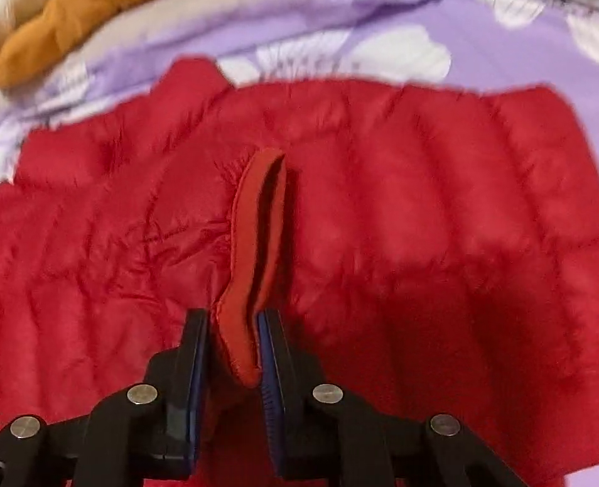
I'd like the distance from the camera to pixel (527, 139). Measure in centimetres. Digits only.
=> 14.3
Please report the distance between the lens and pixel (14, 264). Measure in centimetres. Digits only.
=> 18.9
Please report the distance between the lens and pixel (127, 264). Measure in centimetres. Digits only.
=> 17.0
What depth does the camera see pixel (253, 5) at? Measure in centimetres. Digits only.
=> 28.8
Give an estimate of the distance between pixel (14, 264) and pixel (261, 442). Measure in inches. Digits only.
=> 7.1
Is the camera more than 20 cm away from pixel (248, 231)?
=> No.
